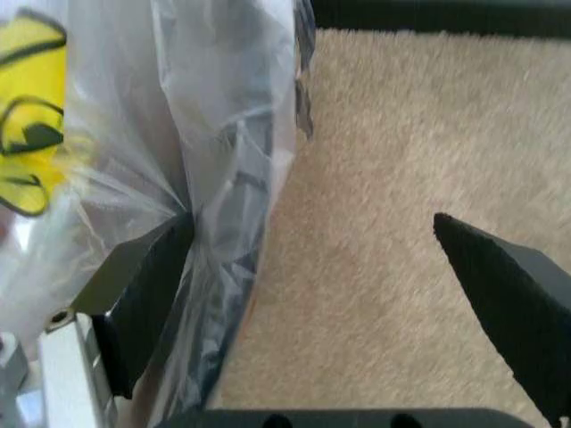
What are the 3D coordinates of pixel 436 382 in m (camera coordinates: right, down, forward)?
(0.164, 0.132, 0.307)

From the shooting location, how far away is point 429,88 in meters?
0.38

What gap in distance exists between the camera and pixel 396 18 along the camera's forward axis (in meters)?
0.39

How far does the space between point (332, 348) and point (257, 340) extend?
0.269ft

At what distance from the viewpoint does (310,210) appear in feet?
1.14

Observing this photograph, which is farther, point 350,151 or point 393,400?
point 350,151

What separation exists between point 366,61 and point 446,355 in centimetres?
28.7

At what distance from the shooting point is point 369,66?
387mm

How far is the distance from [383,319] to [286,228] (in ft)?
0.43

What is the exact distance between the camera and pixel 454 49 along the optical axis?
0.39m

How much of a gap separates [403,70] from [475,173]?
134 millimetres

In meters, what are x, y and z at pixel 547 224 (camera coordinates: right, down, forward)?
(0.313, 0.006, 0.339)

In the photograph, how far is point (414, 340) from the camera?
1.036 ft

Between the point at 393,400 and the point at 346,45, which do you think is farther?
the point at 346,45

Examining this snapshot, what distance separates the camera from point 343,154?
14.27 inches

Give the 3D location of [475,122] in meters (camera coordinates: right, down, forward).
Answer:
(0.248, -0.091, 0.368)

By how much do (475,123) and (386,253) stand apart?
179 mm

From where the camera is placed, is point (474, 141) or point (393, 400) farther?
point (474, 141)

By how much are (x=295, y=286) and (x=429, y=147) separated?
8.38 inches

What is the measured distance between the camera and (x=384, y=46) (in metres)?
0.39

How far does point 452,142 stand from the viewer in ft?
1.19
